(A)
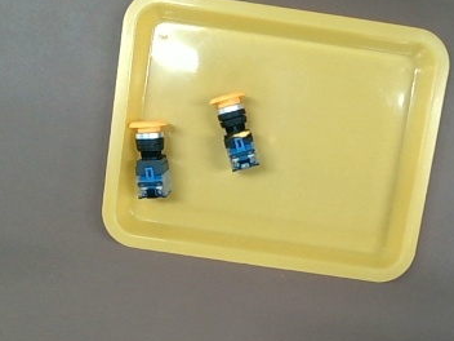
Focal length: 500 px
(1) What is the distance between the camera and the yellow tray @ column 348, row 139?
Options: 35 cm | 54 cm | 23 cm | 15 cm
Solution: 54 cm
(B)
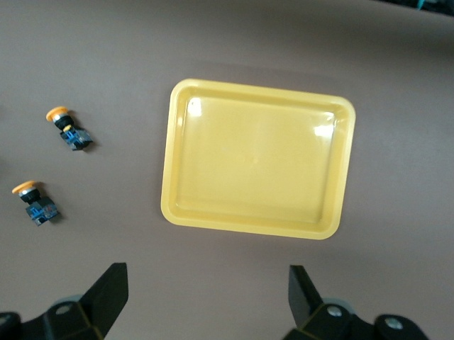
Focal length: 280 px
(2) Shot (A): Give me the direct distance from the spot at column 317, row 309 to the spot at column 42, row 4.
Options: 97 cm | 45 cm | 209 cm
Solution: 45 cm
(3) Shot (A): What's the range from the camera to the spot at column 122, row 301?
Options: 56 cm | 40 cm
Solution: 56 cm
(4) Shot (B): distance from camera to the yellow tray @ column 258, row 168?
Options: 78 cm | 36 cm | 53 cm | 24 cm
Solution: 53 cm
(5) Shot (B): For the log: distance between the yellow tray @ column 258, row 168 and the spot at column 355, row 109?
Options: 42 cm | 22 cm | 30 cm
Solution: 22 cm
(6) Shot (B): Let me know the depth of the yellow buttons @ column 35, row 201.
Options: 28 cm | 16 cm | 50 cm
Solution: 50 cm
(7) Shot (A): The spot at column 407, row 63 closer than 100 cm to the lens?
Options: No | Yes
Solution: Yes
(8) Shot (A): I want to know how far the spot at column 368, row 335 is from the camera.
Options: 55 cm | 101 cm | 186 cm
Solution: 55 cm
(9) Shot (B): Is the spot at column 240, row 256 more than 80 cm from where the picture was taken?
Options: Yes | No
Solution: No
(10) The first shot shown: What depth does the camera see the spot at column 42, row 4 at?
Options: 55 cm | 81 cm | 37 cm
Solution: 55 cm
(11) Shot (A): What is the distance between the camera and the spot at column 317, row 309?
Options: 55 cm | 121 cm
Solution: 55 cm
